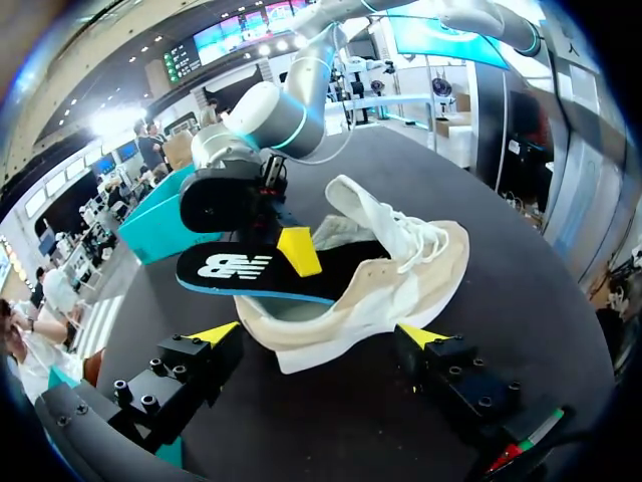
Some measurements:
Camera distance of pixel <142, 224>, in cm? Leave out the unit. 38.5
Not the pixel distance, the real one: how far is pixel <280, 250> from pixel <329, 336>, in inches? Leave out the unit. 3.5
